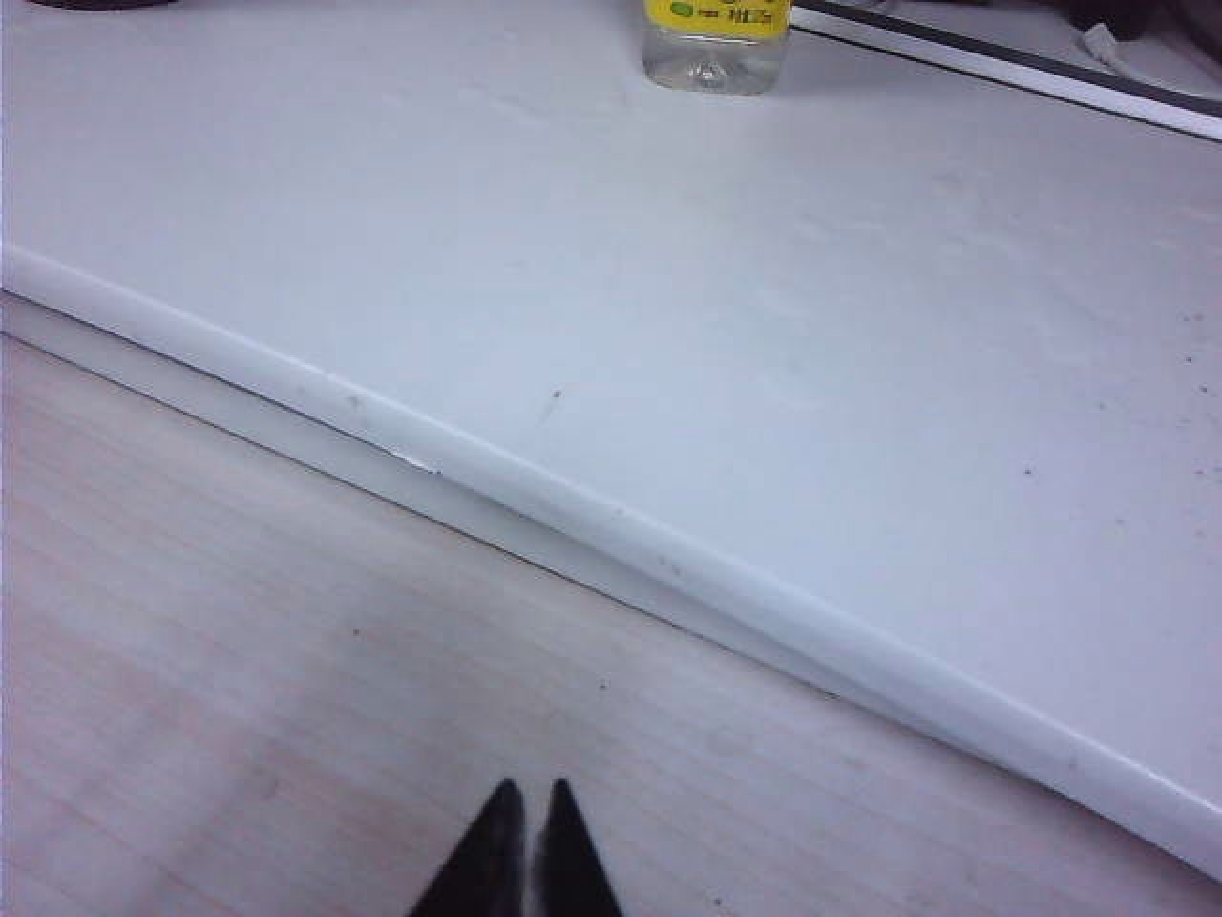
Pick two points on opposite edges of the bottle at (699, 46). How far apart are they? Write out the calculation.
Actual size: about 5.2 cm
Opposite edges: (644, 46), (783, 46)
Size in the image = 783 - 644 = 139 px
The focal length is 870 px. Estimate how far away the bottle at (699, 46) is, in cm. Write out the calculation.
Depth = focal length * actual size / size in the image = 870 * 5.2 / 139 = 32.5 cm
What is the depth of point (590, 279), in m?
0.239
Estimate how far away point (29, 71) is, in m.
0.299
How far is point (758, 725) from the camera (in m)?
0.177
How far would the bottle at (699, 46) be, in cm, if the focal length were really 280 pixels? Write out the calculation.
Depth = focal length * actual size / size in the image = 280 * 5.2 / 139 = 10.5 cm
